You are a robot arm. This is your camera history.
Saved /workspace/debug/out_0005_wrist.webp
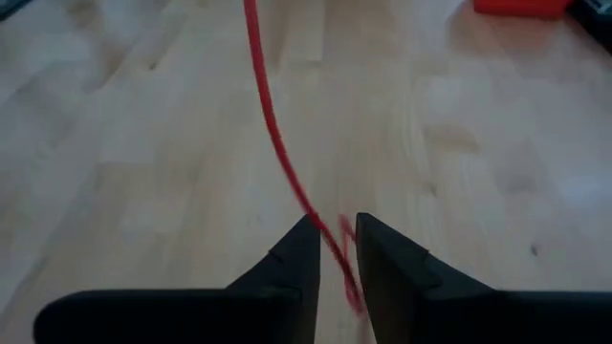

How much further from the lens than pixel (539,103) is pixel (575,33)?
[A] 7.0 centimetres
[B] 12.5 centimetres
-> A
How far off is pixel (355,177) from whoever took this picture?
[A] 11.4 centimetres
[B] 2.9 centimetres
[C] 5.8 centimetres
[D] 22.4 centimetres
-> D
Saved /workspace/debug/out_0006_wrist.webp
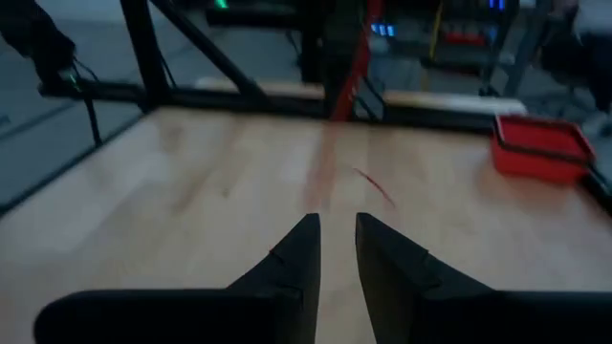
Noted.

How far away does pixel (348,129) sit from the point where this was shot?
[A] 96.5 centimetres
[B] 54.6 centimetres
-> B
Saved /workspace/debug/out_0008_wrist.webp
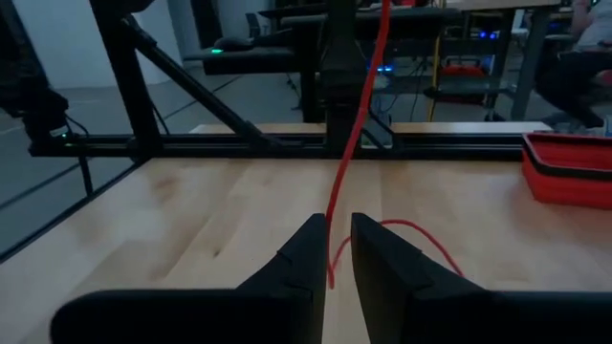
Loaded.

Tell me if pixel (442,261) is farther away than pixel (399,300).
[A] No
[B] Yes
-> B
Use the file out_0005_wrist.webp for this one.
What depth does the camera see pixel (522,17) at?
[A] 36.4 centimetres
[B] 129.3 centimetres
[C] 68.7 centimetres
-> A
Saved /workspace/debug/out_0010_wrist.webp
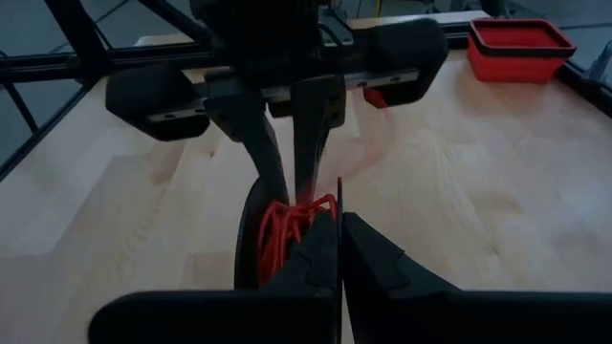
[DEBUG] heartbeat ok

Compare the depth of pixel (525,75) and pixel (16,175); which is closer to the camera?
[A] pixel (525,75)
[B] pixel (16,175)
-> B
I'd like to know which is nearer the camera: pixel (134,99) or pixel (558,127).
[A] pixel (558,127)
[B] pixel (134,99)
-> B
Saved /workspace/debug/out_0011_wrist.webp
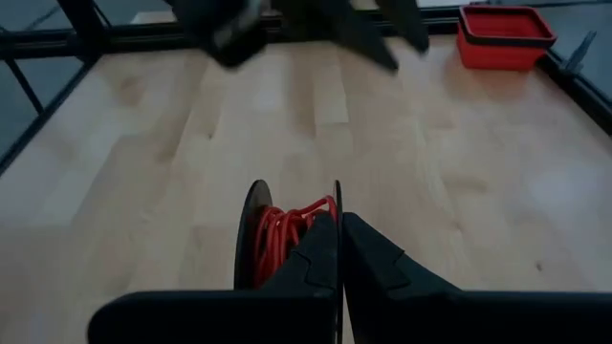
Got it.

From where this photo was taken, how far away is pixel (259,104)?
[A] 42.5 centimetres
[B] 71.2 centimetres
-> A
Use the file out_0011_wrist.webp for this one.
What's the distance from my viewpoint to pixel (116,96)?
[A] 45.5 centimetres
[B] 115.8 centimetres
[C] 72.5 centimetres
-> A
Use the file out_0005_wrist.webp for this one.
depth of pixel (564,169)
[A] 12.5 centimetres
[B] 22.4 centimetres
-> B
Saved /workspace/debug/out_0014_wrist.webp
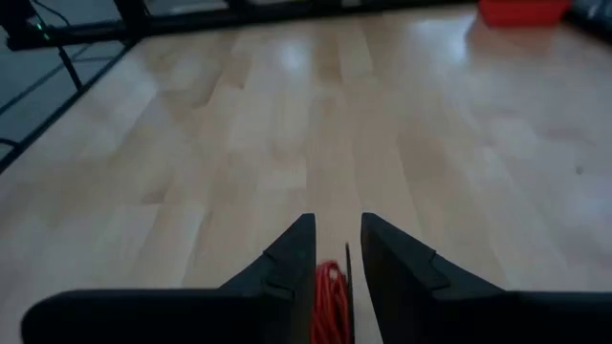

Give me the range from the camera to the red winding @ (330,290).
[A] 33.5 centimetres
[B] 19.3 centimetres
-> B
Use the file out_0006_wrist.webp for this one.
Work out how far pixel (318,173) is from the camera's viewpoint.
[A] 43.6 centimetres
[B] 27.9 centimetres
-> A
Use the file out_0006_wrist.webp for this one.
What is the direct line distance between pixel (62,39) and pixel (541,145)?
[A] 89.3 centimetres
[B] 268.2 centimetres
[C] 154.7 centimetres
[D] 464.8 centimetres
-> A
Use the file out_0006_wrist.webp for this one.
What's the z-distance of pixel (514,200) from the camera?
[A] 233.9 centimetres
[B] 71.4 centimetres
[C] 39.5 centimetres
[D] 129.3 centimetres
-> C
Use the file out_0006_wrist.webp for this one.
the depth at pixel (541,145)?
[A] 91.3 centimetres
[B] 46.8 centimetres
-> B
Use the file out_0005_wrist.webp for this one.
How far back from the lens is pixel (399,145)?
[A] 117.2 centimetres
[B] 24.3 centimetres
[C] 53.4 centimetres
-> B
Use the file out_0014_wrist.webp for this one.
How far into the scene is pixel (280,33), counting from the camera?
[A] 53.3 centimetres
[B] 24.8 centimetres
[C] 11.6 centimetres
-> A
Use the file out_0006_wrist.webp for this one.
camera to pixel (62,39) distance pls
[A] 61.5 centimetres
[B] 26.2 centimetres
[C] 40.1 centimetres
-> A
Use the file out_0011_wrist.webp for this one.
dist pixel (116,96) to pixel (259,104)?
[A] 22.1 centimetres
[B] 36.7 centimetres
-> A
